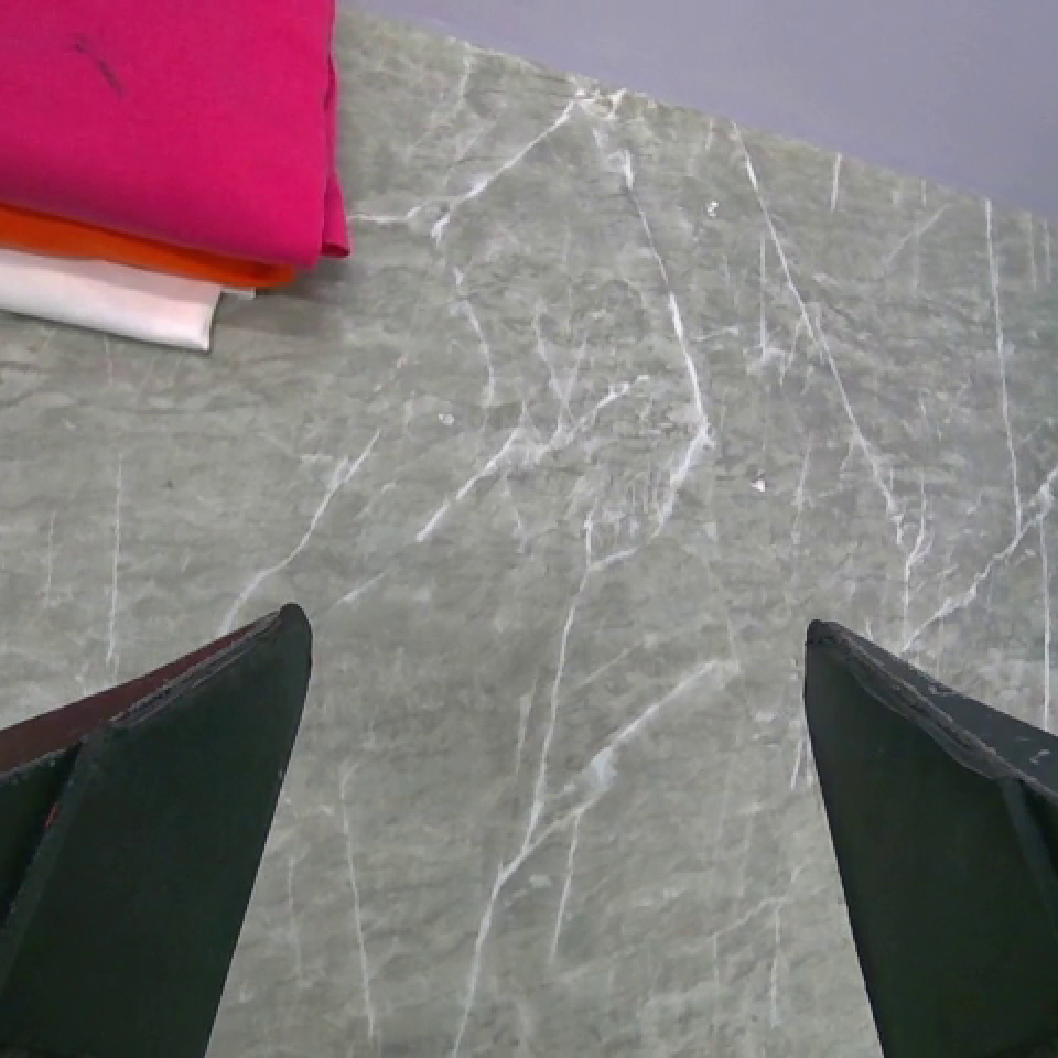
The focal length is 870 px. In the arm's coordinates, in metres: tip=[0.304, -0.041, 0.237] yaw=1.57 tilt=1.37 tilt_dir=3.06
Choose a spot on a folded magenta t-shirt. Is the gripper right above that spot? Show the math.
Folded magenta t-shirt: at (106, 100)
Spot straight below the gripper: (354, 822)
Gap right in the picture ≈ -0.139 m
Gap up in the picture ≈ 0.239 m
Picture right, in the arm's axes = (cos(yaw), sin(yaw)) = (cos(1.57), sin(1.57)) = (0.001, 1.000)
Picture up, in the arm's axes = (-sin(yaw), cos(yaw)) = (-1.000, 0.001)
Move = gap right · picture right + gap up · picture up = -0.139 · (0.001, 1.000) + 0.239 · (-1.000, 0.001) = (-0.239, -0.139) m
New position = tip + move = (0.304, -0.041) + (-0.239, -0.139) = (0.065, -0.180) m
Distance to move = √((-0.239)² + (-0.139)²) = 0.276 m
Lined up (within 0.02 m)? 0.276 ≥ 0.02, so no
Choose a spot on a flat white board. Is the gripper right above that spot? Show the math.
Flat white board: at (71, 287)
Spot straight below the gripper: (354, 822)
Gap right in the picture ≈ -0.148 m
Gap up in the picture ≈ 0.200 m
Picture right, in the arm's axes = (cos(yaw), sin(yaw)) = (cos(1.57), sin(1.57)) = (0.001, 1.000)
Picture up, in the arm's axes = (-sin(yaw), cos(yaw)) = (-1.000, 0.001)
Move = gap right · picture right + gap up · picture up = -0.148 · (0.001, 1.000) + 0.200 · (-1.000, 0.001) = (-0.200, -0.148) m
New position = tip + move = (0.304, -0.041) + (-0.200, -0.148) = (0.104, -0.189) m
Distance to move = √((-0.200)² + (-0.148)²) = 0.249 m
Lined up (within 0.02 m)? 0.249 ≥ 0.02, so no
